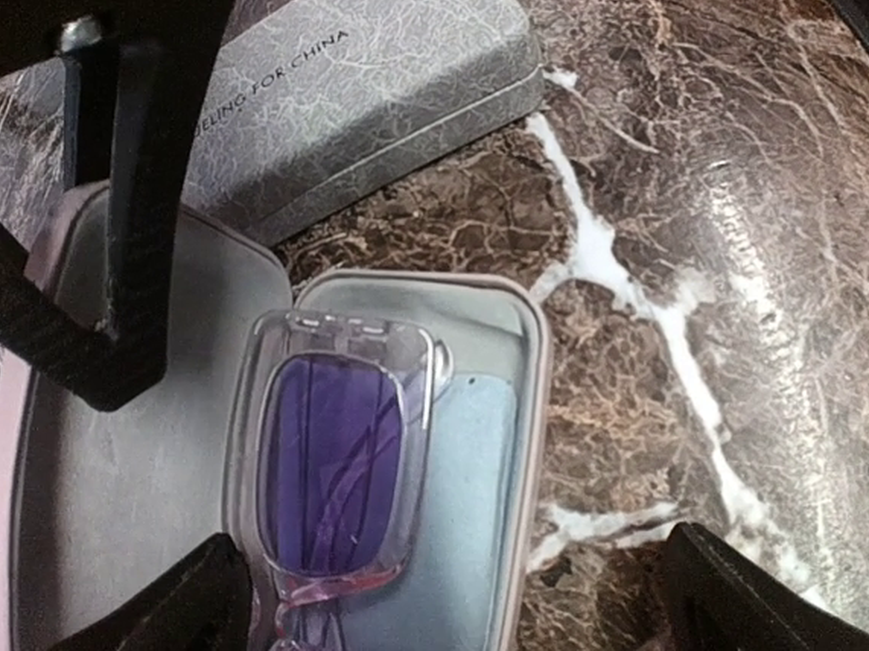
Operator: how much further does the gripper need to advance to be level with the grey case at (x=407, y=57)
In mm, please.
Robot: 74
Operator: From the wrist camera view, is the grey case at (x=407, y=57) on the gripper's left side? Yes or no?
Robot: Yes.
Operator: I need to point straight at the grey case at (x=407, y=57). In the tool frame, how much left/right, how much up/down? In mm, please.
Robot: left 13, up 90
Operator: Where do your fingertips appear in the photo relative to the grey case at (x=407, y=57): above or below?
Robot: Below.
